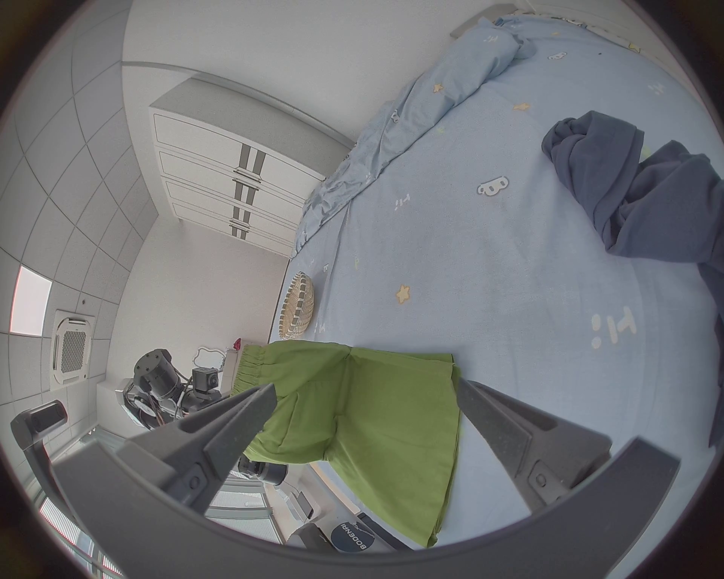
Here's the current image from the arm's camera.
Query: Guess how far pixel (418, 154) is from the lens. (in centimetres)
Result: Roughly 44.9 cm.
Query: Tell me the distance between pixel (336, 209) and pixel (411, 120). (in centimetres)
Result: Roughly 49.3 cm.
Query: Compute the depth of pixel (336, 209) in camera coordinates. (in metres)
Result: Roughly 0.849 m.
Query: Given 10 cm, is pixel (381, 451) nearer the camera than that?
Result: No.
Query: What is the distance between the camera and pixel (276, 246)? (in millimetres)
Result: Roughly 2386 mm.
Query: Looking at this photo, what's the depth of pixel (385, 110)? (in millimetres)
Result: Roughly 576 mm.
